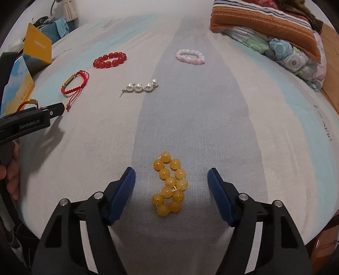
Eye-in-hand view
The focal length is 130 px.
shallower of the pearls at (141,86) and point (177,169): point (177,169)
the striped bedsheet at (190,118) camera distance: 148 mm
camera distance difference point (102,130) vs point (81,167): 24 mm
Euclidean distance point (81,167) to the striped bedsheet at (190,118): 131 mm
